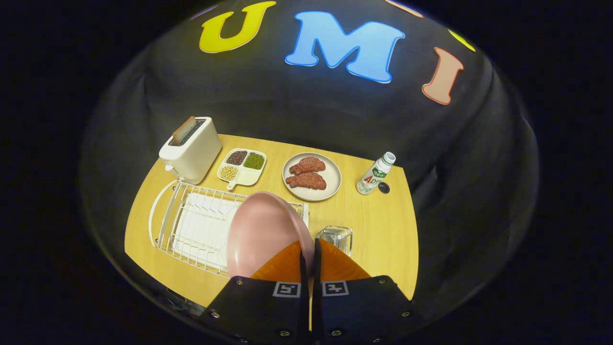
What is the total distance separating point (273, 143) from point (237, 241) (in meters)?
0.48

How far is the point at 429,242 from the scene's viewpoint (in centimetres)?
58.3

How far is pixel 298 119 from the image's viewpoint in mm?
536

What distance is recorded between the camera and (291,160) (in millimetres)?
535

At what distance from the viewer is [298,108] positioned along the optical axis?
49.4 centimetres

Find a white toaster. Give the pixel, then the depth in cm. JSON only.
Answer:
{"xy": [190, 148], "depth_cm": 34.3}

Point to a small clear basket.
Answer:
[336,237]

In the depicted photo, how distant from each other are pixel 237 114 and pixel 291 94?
0.24 m

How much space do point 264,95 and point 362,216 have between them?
1.859ft

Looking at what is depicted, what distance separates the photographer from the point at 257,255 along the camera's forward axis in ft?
0.64

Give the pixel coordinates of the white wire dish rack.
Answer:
[196,223]

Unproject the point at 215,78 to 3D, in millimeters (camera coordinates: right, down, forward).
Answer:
(-346, -419, 371)

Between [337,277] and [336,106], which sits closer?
[337,277]

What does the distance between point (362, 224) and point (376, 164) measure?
0.21m

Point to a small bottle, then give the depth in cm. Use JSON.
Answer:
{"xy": [375, 173], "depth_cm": 42.2}

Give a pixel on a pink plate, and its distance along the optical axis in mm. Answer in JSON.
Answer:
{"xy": [261, 232], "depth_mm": 206}

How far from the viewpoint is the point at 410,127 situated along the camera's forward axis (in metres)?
0.49

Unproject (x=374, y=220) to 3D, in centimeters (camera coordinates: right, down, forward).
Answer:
(20.4, 15.1, 45.8)

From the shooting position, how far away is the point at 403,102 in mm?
404

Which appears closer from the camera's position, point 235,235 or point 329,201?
point 235,235

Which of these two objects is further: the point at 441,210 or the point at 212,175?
the point at 441,210

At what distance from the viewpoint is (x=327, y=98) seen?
45.1 centimetres
